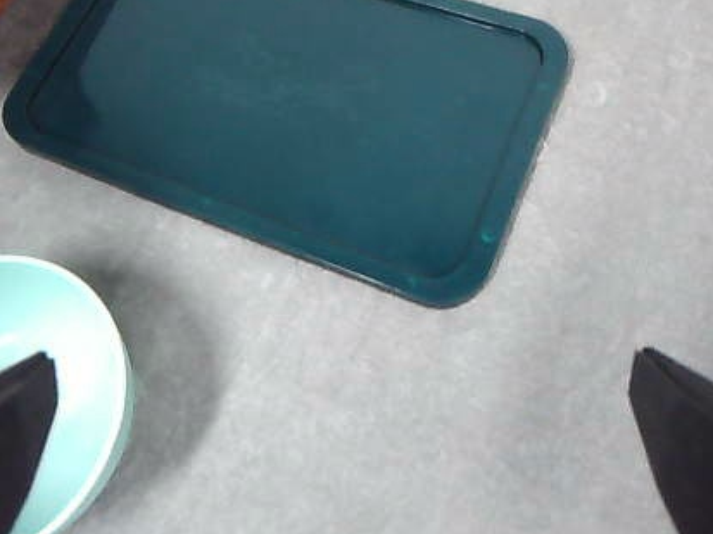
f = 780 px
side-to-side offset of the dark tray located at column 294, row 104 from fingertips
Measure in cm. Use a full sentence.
The off-center distance of the dark tray located at column 294, row 104 from the gripper centerline is 2.6 cm to the left.
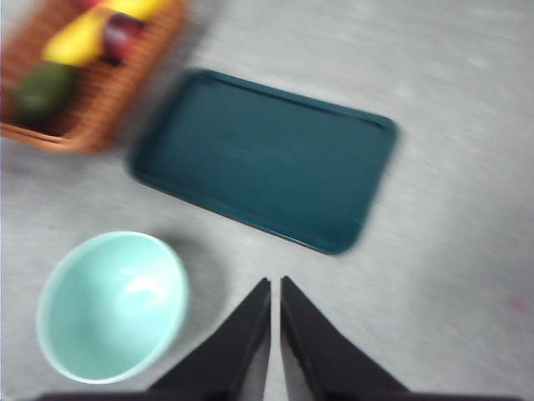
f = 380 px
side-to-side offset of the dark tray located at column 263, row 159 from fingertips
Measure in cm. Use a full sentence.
The off-center distance of the dark tray located at column 263, row 159 from the gripper centerline is 1.2 cm to the left.
